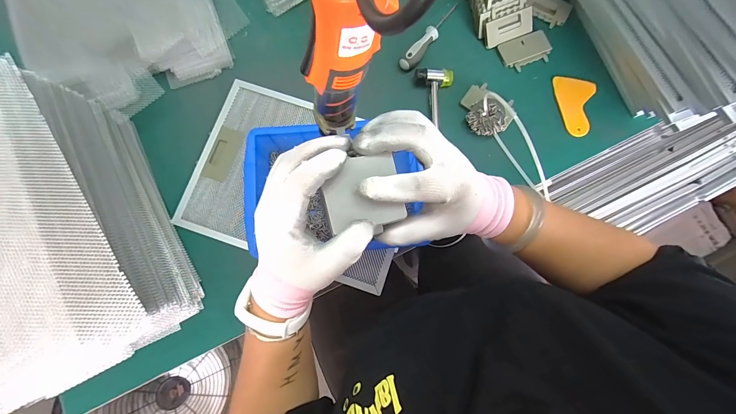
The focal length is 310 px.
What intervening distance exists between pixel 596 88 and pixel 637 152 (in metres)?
0.361

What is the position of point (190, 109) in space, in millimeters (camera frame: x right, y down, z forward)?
(-294, -161, 519)

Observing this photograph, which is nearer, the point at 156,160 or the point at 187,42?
the point at 187,42

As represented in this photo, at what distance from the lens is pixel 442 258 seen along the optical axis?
0.633m

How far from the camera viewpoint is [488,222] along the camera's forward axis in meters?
0.297

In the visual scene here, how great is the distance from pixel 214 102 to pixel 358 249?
44.1 cm

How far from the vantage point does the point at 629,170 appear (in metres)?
0.801

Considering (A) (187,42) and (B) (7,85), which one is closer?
(B) (7,85)

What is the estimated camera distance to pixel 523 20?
52.5 cm

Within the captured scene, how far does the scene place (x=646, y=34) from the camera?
0.427m

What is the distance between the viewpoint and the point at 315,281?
9.95 inches

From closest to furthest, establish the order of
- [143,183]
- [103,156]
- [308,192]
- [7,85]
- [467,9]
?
[308,192] → [7,85] → [103,156] → [143,183] → [467,9]

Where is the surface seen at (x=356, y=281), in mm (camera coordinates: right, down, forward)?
(-18, 110, 466)

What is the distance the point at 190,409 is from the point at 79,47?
89.7 cm

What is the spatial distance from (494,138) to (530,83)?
0.403 feet

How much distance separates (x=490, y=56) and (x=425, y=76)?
0.132 metres

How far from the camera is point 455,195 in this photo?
0.251 meters

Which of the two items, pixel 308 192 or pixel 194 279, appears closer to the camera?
pixel 308 192

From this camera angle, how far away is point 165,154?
503 millimetres

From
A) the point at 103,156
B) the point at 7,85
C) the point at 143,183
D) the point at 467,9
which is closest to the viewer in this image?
the point at 7,85

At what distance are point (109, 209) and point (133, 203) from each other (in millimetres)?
49

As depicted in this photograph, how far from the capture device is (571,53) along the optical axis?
1.780ft

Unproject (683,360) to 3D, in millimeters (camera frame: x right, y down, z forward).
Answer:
(204, 99, 202)
